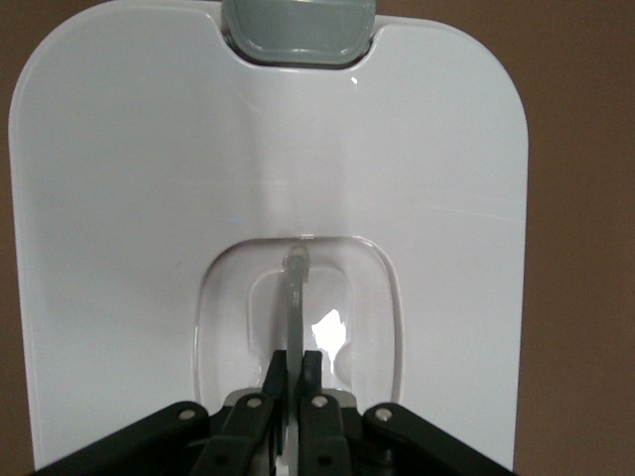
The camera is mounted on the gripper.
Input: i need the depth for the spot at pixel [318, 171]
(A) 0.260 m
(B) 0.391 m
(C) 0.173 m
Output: C
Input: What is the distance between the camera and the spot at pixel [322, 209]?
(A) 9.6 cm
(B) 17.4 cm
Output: B
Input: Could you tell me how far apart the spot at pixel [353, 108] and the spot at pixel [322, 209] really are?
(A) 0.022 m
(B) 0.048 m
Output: B
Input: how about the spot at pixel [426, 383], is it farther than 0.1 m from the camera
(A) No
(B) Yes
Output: B
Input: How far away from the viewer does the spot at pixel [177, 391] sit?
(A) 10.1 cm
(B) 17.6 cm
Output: B
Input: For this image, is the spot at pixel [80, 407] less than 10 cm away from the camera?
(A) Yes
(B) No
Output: B
